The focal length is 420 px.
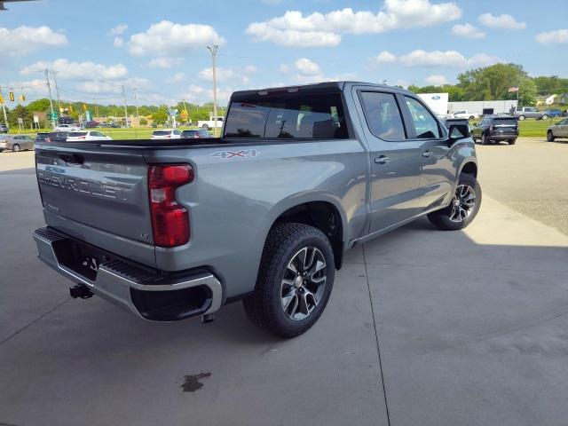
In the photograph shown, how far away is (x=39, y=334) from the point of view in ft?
10.8

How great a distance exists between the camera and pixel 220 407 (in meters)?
2.39

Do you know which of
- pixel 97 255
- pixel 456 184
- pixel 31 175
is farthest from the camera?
pixel 31 175

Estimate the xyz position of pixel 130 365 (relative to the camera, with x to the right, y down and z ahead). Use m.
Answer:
(-1.04, 1.03, 2.84)

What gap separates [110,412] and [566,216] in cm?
695

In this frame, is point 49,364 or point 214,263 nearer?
point 214,263

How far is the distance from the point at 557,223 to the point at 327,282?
4.70 meters

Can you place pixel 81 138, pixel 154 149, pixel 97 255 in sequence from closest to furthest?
pixel 154 149 < pixel 97 255 < pixel 81 138

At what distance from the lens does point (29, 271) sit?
467 centimetres

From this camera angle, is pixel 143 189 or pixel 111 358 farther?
pixel 111 358

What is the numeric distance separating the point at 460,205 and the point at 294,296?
3.76 meters

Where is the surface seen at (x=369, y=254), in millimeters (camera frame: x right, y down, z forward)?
(1023, 493, 5016)

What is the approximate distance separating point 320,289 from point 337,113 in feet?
5.03

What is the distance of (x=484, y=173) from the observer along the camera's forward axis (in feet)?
39.4

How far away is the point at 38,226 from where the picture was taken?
262 inches

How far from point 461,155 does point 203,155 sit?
164 inches

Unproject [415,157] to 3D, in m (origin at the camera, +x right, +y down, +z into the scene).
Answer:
(1.36, -0.57, 4.33)

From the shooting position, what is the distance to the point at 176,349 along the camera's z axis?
304cm

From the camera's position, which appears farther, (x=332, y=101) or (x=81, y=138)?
(x=81, y=138)

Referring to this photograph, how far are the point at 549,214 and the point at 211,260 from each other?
6.40 m

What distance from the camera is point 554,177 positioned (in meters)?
10.6

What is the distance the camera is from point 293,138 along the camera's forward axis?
3.92 metres

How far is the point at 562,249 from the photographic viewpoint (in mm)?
4938
